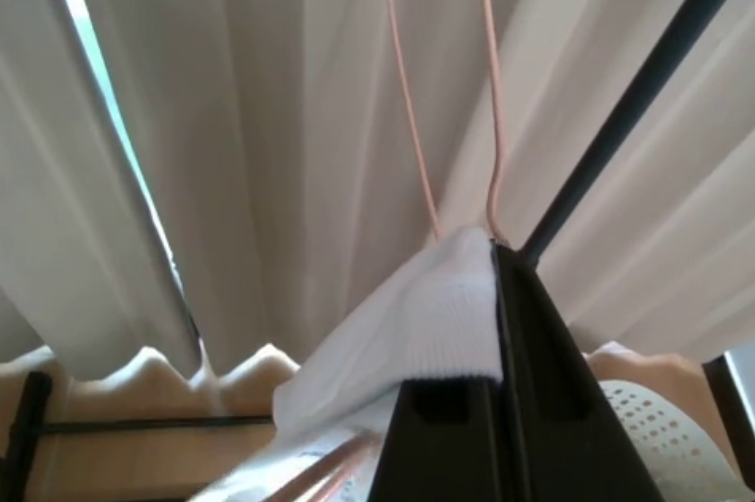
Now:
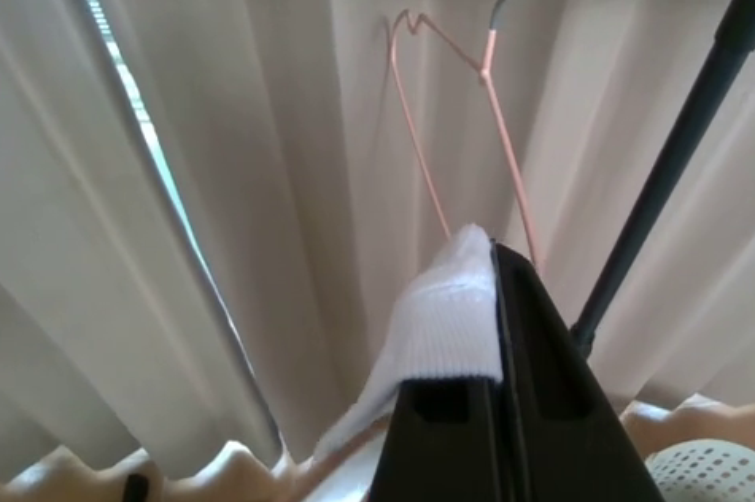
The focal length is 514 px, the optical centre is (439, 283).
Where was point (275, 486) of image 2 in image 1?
[192, 397]
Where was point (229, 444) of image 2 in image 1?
[145, 350]
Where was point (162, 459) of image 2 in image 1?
[69, 359]
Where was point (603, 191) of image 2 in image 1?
[561, 126]
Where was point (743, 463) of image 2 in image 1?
[646, 404]
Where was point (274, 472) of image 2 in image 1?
[191, 383]
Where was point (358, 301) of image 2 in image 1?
[297, 210]
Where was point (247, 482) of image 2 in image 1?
[161, 389]
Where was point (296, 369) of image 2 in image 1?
[223, 276]
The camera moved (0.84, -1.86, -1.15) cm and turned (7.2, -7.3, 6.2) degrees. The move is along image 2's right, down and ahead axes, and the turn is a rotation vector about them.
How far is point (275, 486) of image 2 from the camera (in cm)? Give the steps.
Same point in image 1: (192, 397)
Lens distortion: small
With the camera's turn undone = (192, 397) rotated by (-7.2, 7.3, -6.2) degrees = (277, 482)
Shift in y = 482 - 486 = -4 px, too small to triangulate
Depth by eye ≈ 118.0 cm
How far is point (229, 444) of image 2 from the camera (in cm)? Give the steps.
Same point in image 1: (145, 350)
Lens distortion: small
With the camera's turn undone = (145, 350) rotated by (-7.2, 7.3, -6.2) degrees = (232, 438)
Shift in y = 438 - 444 = -6 px, too small to triangulate
Depth by eye ≈ 122.3 cm
